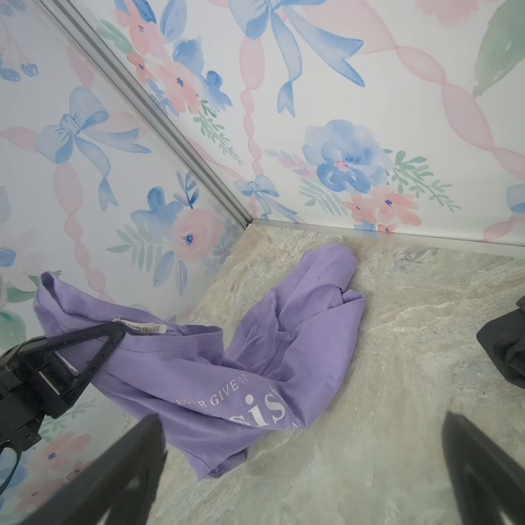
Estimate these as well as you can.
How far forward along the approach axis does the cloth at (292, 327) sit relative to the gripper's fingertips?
33.8 centimeters
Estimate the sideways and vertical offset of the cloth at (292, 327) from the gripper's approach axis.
1.5 centimeters left and 22.9 centimeters down
